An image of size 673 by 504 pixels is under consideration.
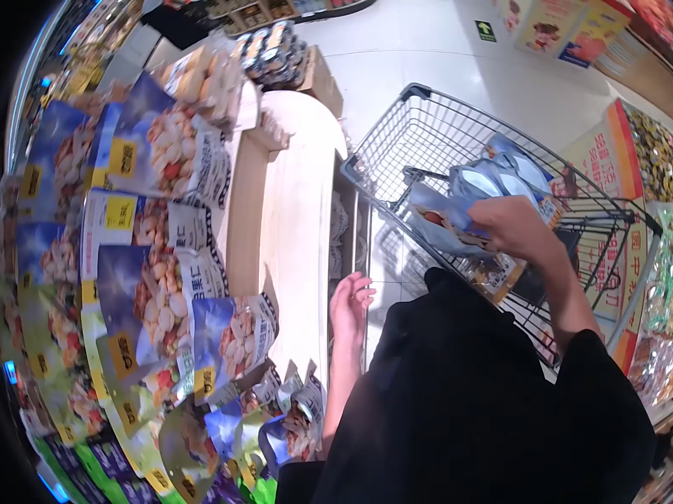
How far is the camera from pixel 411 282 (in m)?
1.28

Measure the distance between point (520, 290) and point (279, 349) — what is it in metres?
0.73

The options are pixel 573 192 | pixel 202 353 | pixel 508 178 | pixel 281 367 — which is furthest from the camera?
pixel 573 192

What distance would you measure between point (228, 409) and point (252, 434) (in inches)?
2.77

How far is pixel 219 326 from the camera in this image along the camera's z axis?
1.440ft

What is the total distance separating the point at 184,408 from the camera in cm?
34.8

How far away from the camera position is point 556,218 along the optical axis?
573mm

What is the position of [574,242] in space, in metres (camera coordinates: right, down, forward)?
(0.670, -0.031, 0.501)

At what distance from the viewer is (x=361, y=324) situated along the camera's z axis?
1.596 feet

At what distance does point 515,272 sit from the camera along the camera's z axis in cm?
65.1

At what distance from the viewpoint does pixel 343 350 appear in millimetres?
439

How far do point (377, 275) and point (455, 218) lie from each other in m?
1.00

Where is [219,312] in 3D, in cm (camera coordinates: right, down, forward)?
(-21.9, 11.0, 43.6)

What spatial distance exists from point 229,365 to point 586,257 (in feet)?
4.30

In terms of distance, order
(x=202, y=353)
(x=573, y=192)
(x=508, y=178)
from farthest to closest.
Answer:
(x=573, y=192) → (x=508, y=178) → (x=202, y=353)

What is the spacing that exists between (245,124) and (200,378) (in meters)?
0.55

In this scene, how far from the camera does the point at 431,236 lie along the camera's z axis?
48.6 cm

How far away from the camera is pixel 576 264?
2.533 feet

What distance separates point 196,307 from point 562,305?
1.791 ft

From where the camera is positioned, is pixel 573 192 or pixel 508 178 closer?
pixel 508 178

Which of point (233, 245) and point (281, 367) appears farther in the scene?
point (281, 367)

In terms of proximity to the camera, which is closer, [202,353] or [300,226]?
[202,353]

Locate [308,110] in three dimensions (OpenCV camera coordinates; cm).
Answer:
(-11.6, -51.6, 84.4)
